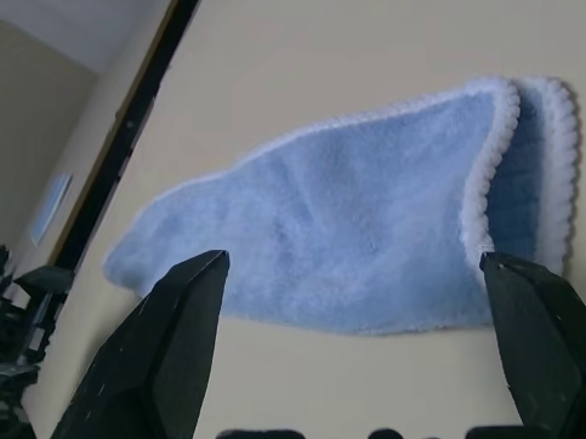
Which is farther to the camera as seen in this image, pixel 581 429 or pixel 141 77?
pixel 141 77

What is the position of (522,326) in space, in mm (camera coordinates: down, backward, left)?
(23, -100, -49)

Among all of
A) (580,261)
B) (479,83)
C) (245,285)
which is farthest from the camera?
(245,285)

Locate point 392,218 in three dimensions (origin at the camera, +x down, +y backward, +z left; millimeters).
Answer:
(0, -216, -45)

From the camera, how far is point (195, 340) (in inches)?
4.01

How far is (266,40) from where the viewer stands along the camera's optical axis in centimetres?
48.3

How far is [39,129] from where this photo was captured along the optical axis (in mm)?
2030

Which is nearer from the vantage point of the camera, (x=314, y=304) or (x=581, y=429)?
(x=581, y=429)

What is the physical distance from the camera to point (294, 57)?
400mm

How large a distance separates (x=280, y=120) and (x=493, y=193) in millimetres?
214

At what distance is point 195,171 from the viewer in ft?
1.573

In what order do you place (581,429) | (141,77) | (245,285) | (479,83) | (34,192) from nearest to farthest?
(581,429)
(479,83)
(245,285)
(141,77)
(34,192)

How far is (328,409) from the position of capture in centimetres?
20.4

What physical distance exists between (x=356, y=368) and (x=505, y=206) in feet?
0.294

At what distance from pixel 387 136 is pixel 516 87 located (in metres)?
0.061

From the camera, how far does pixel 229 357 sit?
28.5cm

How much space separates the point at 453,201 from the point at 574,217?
4.4cm

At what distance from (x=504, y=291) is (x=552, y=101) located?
10.4cm

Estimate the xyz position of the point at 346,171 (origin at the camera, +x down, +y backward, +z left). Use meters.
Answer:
(-0.024, -0.245, -0.027)

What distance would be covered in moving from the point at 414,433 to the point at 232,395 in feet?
0.420

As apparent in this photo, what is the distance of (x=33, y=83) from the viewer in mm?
2022

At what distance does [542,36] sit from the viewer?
0.643 ft

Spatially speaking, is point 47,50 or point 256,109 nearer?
point 256,109
